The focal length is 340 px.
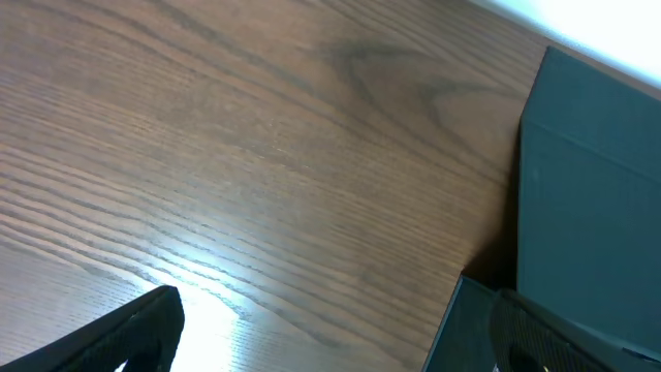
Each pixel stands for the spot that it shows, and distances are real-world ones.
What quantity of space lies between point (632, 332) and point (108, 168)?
449 mm

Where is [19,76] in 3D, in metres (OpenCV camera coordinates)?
(-0.258, -0.090, 0.273)

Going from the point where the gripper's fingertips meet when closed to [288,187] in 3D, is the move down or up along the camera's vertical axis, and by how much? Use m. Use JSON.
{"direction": "up", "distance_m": 0.033}

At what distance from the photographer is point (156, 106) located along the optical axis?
0.943 feet

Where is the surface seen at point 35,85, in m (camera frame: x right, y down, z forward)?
(-0.247, -0.084, 0.275)

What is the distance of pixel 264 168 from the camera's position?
300 mm

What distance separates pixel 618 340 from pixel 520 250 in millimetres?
99

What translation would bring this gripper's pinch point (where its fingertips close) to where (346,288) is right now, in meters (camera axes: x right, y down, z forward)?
(0.013, 0.061, 0.217)

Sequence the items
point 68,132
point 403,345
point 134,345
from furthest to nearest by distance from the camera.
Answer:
point 403,345 > point 68,132 > point 134,345

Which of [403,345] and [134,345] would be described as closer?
[134,345]

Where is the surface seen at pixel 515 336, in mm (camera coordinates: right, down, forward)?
(45, 37, 82)

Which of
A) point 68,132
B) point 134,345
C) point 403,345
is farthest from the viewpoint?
point 403,345

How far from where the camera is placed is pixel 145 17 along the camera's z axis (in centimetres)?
28.4

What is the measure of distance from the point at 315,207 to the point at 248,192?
6.1 cm

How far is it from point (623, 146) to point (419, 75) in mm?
228

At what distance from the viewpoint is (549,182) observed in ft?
1.000

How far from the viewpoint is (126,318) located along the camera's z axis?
7.2 cm

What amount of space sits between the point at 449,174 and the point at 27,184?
37.0 centimetres

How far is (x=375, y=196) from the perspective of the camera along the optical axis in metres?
0.314

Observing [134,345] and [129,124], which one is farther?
[129,124]

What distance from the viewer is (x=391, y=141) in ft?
1.030

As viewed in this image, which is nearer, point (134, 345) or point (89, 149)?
point (134, 345)

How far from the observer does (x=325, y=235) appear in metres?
0.309

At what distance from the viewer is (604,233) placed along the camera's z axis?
0.983 ft

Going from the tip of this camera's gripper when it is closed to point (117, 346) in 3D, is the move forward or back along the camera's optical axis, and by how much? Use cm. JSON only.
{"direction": "back", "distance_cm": 2.6}

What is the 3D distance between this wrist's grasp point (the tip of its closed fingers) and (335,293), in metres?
0.226

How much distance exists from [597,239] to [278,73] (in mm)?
319
